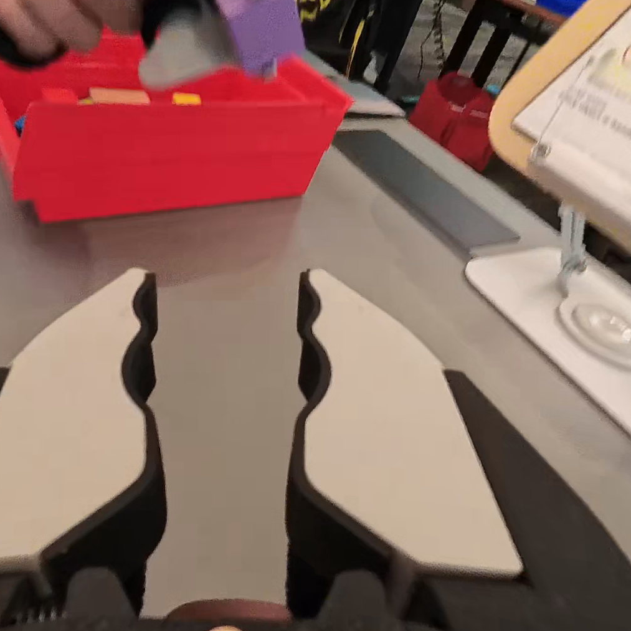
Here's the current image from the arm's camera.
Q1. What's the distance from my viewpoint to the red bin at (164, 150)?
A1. Roughly 379 mm

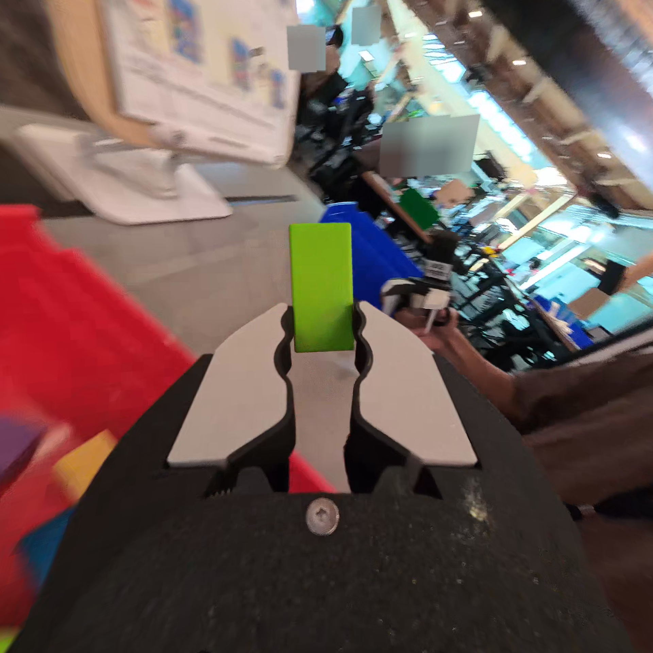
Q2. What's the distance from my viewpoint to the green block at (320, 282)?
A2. Roughly 128 mm

